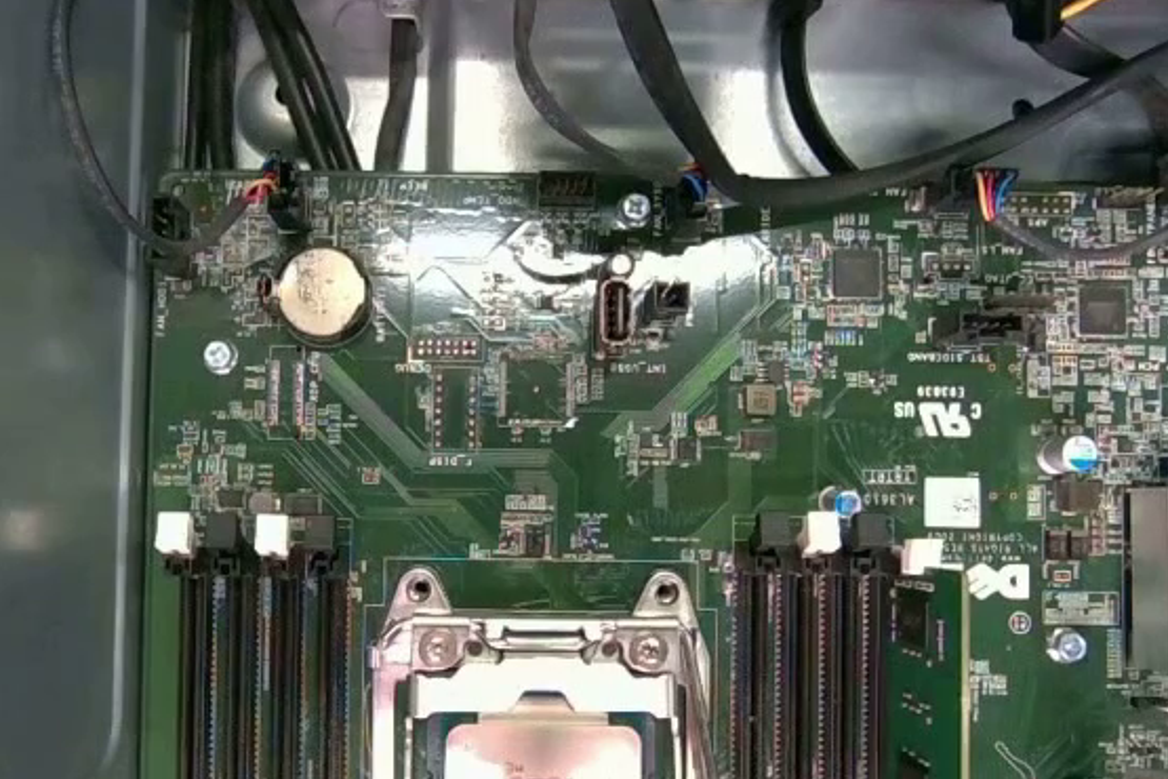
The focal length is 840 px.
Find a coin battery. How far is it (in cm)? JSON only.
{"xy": [325, 293], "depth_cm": 18.5}
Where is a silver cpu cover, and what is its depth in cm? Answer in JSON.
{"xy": [531, 651], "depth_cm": 18.3}
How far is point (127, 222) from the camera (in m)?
0.164
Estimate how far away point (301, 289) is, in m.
0.185
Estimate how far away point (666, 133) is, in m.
0.207
